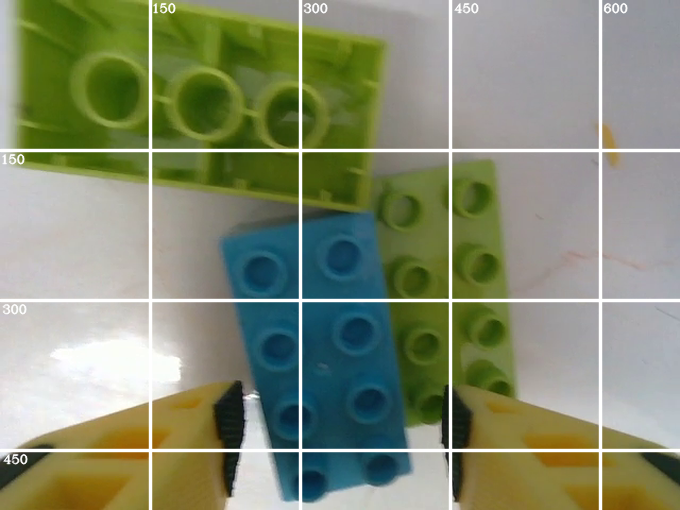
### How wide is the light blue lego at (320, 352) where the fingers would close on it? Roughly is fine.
0.03 metres.

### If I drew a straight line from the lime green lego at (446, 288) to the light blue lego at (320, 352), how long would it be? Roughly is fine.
0.03 metres.

